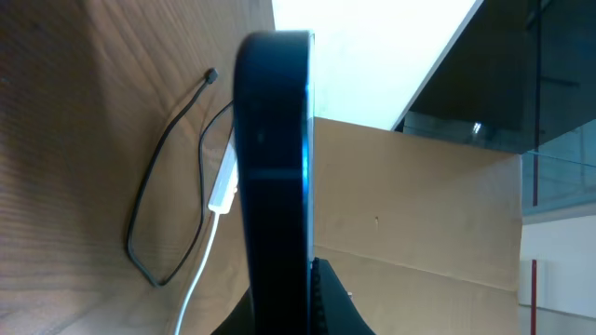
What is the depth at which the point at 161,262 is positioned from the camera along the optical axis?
1.277 ft

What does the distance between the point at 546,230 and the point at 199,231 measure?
2956 mm

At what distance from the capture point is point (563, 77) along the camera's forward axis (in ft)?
7.37

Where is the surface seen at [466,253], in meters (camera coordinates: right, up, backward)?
(0.478, -0.247, -0.866)

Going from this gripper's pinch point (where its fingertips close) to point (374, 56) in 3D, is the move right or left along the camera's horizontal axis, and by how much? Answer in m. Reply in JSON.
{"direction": "right", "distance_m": 0.169}

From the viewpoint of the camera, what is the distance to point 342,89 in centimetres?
83.6

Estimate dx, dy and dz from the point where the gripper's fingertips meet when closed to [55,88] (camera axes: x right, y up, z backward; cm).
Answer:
(-15.2, 8.3, -9.2)

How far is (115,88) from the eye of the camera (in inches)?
9.41

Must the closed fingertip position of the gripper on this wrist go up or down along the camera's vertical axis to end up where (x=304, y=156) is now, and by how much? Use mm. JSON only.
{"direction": "up", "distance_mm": 36}

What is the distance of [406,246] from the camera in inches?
34.68

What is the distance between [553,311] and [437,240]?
8.812 ft

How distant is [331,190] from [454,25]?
548mm

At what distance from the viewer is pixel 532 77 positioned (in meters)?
2.42

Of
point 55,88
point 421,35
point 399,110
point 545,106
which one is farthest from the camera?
point 545,106

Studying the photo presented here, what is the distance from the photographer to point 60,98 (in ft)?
0.63

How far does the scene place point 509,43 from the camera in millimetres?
1767

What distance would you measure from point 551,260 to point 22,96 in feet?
11.14

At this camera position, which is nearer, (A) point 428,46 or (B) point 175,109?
(B) point 175,109

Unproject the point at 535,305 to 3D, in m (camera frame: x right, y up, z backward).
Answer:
(2.150, -1.262, -2.739)

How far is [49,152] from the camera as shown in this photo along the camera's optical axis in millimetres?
194

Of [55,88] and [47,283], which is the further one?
[47,283]

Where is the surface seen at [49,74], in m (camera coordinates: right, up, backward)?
(-0.152, 0.056, -0.182)

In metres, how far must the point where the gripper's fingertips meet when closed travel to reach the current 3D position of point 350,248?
0.83

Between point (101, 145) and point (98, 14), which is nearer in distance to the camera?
point (98, 14)

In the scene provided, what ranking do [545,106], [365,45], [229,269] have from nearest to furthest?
[365,45] → [229,269] → [545,106]

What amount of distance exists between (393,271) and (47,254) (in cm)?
82.2

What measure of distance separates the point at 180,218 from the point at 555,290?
10.971 ft
